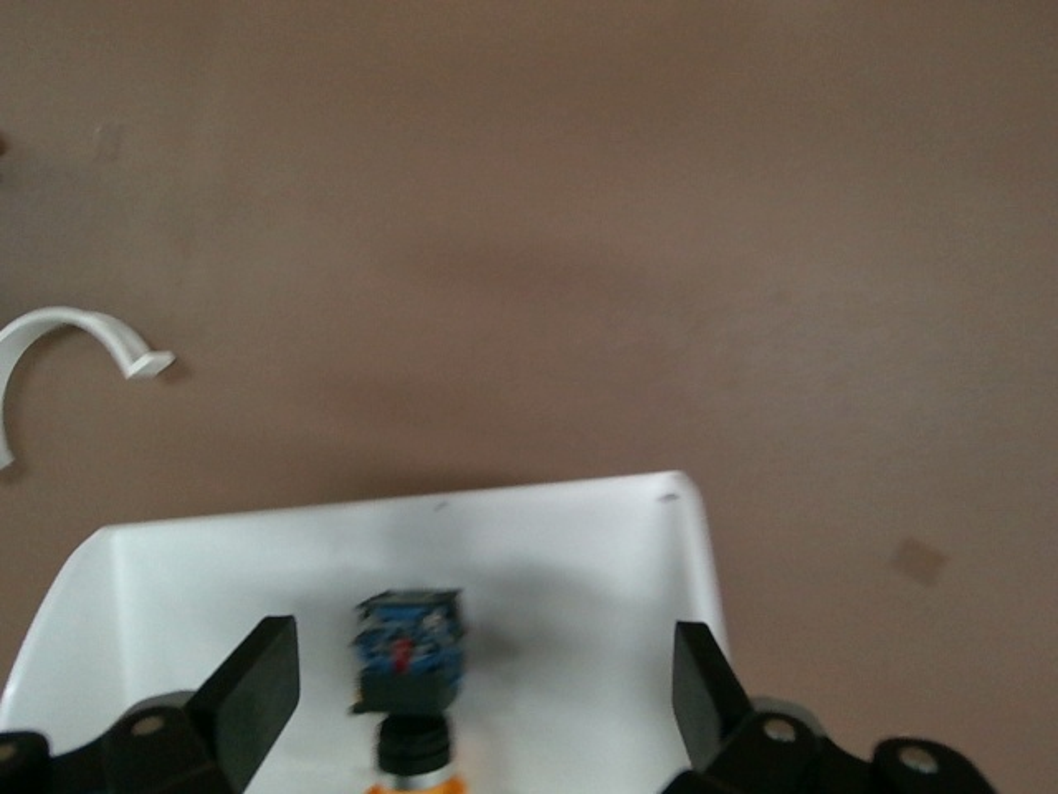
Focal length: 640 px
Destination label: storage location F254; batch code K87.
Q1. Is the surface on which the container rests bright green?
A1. No, the surface on which the container rests is brown.

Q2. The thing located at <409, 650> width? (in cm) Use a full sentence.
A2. The real-world width of the thing located at <409, 650> is close to 4.2 centimetres.

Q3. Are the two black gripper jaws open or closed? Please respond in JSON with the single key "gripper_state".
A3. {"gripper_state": "open"}

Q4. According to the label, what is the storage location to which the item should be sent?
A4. The item should be sent to storage location F254.

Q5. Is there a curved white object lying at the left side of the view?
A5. Yes, a curved white object is lying at the left side of the view.

